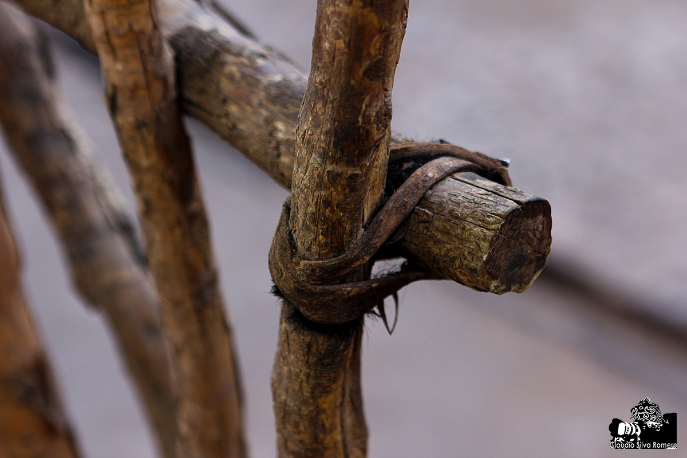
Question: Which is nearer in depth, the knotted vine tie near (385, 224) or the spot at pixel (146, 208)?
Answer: The knotted vine tie near (385, 224)

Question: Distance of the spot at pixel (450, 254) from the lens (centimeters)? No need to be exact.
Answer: 45 centimeters

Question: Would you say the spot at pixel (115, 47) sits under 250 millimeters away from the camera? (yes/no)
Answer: No

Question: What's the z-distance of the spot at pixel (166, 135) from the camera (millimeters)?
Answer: 597 millimeters

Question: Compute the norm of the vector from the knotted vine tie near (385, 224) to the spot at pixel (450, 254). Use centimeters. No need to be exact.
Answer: 4 centimeters

